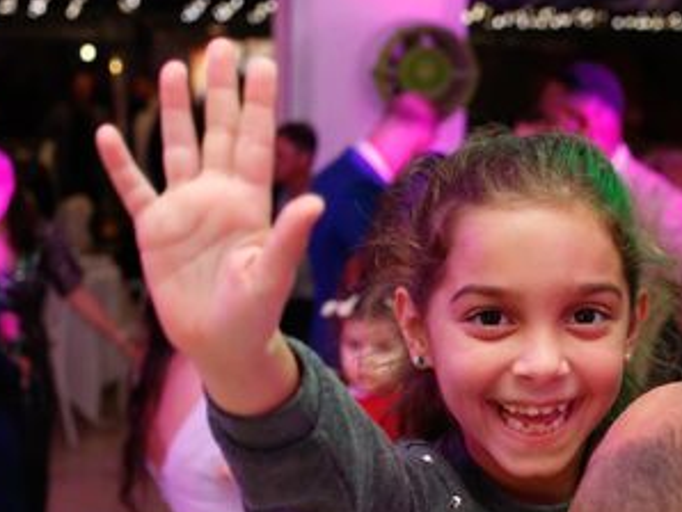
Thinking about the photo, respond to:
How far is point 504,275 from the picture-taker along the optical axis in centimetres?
120

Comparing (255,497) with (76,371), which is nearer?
(255,497)

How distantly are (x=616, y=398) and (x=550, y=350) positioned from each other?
0.55 feet

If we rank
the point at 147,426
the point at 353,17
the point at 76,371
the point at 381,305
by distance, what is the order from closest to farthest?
the point at 381,305
the point at 147,426
the point at 353,17
the point at 76,371

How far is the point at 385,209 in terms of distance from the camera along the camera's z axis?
4.99 feet

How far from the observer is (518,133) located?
1418 mm

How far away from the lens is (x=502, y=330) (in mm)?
1211

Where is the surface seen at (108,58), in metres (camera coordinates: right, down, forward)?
(-1.77, -1.51, 11.97)

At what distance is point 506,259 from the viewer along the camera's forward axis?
121 centimetres

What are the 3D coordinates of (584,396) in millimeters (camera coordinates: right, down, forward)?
(195, 113, 1218)

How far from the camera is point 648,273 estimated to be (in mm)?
1339

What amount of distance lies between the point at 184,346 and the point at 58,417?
255 inches

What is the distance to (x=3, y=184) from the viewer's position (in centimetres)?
408

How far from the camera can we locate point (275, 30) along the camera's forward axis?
20.3 ft

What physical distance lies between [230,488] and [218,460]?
0.18ft

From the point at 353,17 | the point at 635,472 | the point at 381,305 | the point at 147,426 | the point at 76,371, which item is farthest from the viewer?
the point at 76,371

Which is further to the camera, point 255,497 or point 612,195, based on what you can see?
point 612,195

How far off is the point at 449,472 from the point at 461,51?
4.71 meters

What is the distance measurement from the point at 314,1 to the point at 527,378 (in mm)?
4858

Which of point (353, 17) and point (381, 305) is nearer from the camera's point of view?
point (381, 305)

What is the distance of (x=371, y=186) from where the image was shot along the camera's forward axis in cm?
433

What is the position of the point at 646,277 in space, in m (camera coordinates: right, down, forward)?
(0.27, 0.02, 1.33)

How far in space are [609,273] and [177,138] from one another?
0.41 metres
